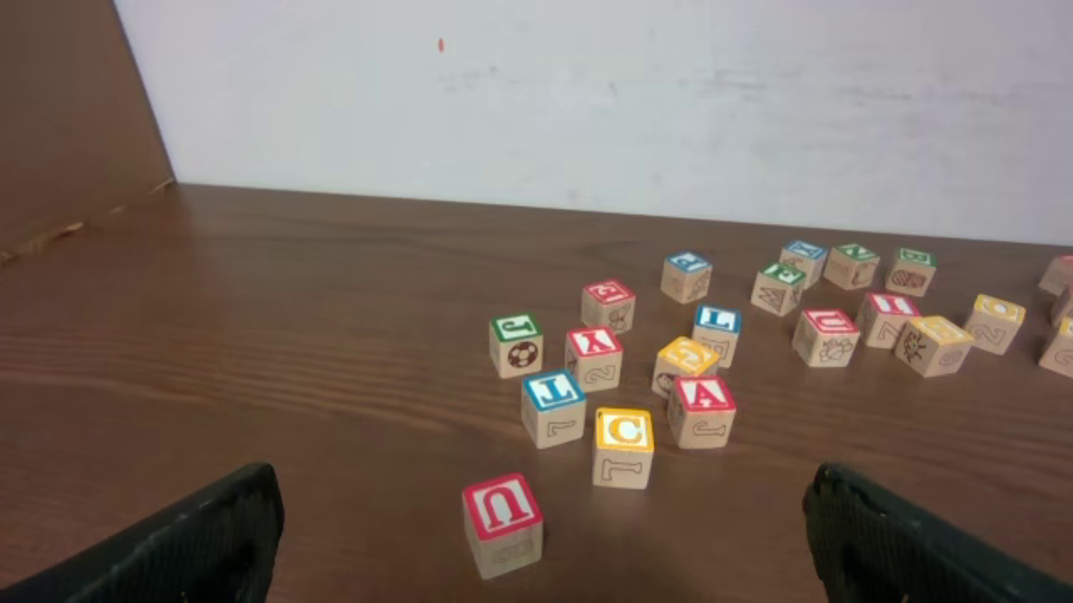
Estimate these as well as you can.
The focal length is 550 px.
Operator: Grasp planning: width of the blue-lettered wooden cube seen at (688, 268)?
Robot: 3.8cm
